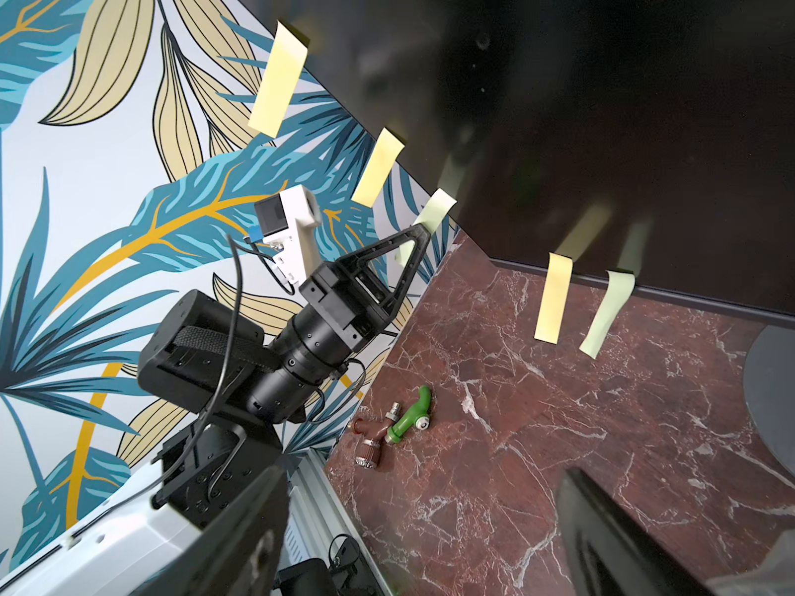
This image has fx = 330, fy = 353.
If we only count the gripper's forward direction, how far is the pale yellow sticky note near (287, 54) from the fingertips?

Approx. 187 millimetres.

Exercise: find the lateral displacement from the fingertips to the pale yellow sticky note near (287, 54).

86 millimetres left.

